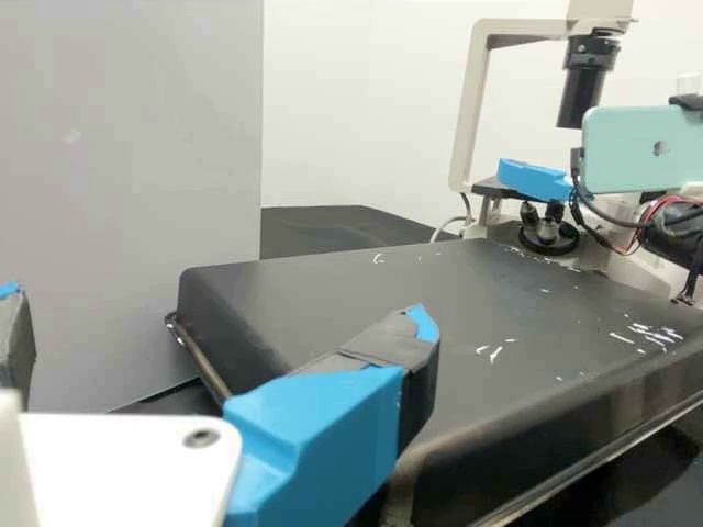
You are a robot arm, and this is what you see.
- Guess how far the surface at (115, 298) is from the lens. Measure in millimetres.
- 389 millimetres
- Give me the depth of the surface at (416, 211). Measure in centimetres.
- 123.1 centimetres
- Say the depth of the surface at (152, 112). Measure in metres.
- 0.375 metres
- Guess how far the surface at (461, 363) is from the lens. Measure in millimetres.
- 284 millimetres
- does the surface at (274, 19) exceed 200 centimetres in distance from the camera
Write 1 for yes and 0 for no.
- 0
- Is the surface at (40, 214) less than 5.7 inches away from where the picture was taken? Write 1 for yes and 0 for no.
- 0
